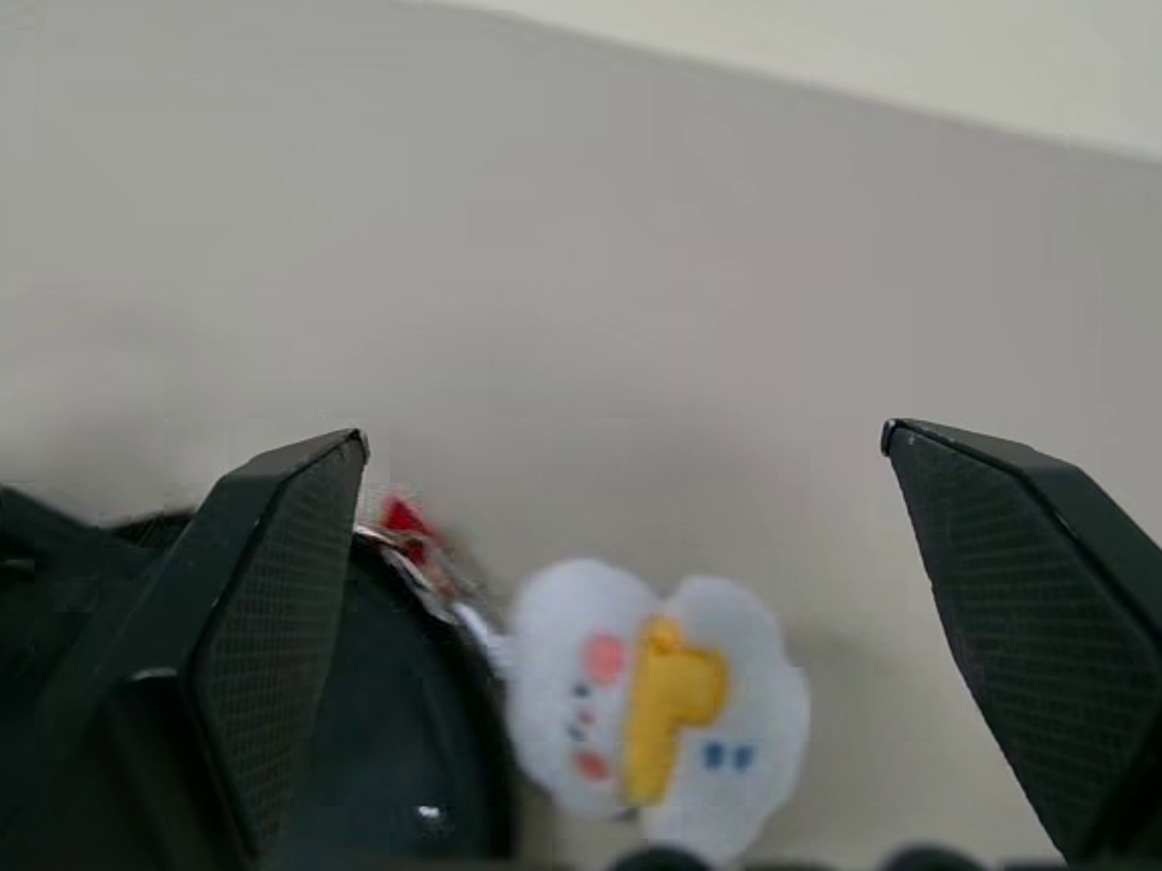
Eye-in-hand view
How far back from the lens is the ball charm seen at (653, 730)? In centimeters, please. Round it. 16 centimeters
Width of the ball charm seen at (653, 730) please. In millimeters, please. 45 millimeters
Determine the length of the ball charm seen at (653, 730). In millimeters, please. 63 millimeters
